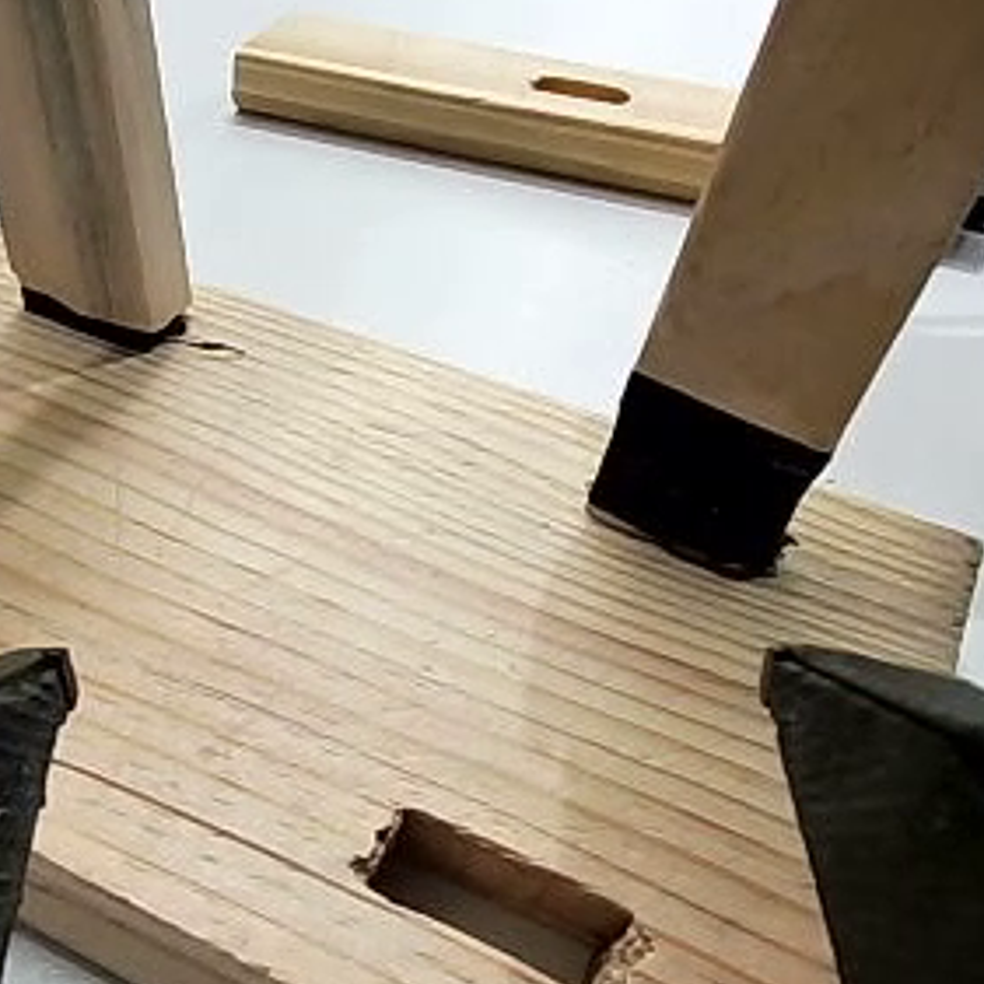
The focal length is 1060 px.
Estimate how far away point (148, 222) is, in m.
0.216
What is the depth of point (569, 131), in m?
0.330
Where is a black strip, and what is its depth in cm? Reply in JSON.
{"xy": [691, 474], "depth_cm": 19.4}
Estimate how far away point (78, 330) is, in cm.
23.9
